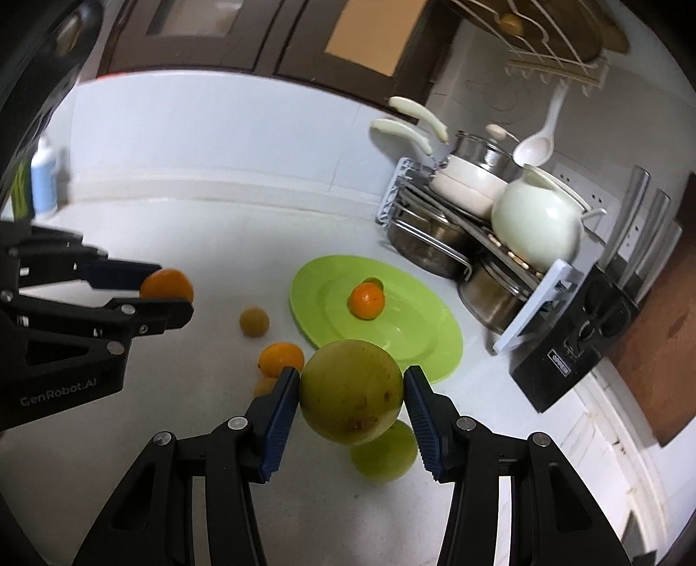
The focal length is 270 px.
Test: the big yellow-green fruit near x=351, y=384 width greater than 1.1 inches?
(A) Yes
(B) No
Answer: A
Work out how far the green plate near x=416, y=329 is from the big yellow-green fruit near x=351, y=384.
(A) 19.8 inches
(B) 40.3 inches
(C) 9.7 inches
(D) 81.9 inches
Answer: C
